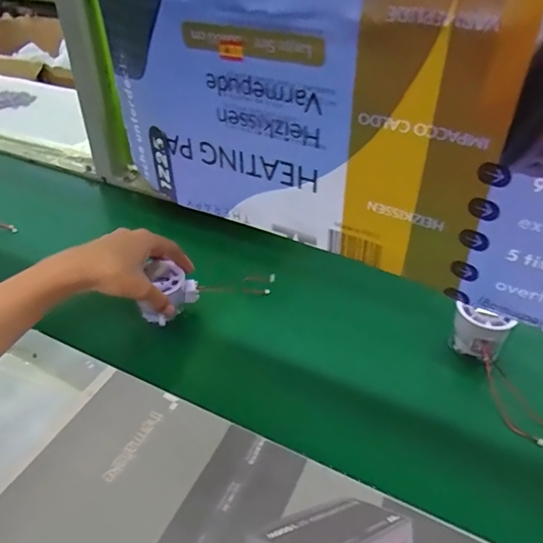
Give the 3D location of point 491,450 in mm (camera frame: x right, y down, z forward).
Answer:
(237, 193, 508)

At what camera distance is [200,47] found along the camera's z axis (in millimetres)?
210

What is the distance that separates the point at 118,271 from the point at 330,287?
0.838 feet

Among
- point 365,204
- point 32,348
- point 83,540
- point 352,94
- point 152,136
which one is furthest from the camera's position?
point 32,348

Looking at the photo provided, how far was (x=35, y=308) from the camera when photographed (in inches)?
14.70

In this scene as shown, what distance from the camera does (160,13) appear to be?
21.0cm

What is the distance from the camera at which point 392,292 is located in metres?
0.547

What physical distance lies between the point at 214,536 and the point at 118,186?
62.9 cm

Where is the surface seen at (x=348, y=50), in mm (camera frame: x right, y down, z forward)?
(29, -83, 177)

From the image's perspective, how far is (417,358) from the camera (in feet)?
1.754

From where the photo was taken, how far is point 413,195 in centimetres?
19.7

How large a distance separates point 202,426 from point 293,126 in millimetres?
287

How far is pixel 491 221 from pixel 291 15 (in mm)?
110

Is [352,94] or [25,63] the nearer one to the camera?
[352,94]

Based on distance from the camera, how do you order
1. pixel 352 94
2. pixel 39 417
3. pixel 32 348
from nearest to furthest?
pixel 352 94
pixel 39 417
pixel 32 348

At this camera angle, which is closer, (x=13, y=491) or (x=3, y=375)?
(x=13, y=491)

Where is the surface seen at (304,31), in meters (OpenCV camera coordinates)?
(0.013, -0.092, 0.179)

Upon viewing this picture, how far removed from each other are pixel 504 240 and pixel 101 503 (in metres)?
0.338

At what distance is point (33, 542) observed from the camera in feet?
1.099

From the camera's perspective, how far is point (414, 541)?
1.091ft

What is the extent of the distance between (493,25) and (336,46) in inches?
2.14

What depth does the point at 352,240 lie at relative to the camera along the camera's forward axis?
227 millimetres

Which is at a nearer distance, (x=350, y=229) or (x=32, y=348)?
(x=350, y=229)
